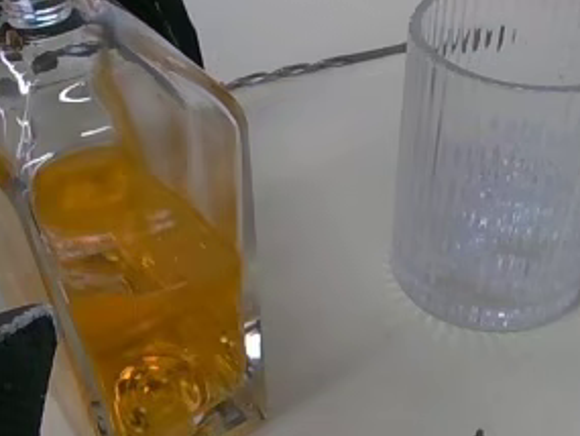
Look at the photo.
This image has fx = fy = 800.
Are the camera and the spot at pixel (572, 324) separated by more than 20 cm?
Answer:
yes
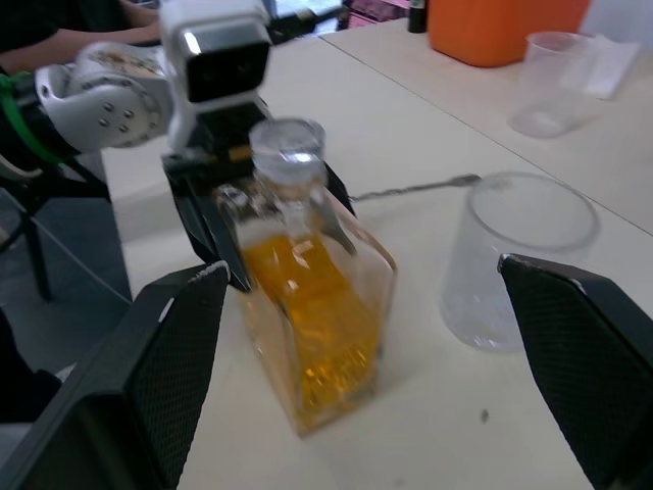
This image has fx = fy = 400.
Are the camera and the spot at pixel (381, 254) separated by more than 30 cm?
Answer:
no
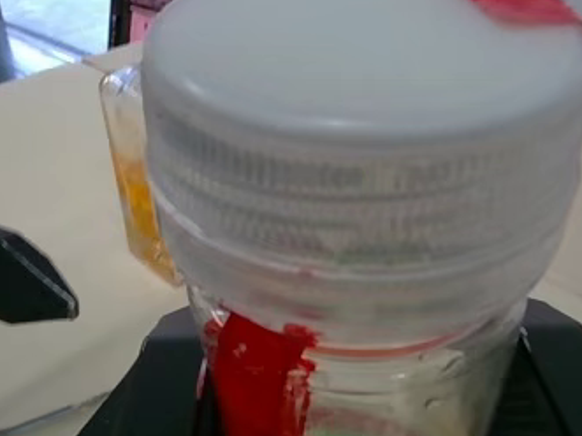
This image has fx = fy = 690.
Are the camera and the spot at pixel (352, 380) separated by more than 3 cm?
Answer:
yes
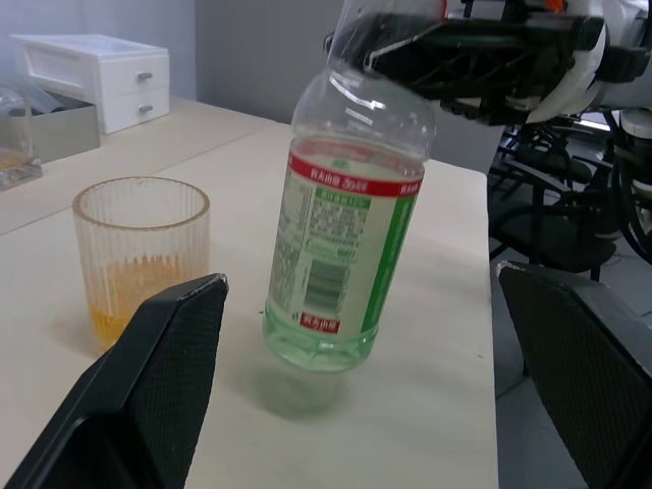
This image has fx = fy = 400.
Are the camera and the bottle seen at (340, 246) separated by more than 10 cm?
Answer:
yes
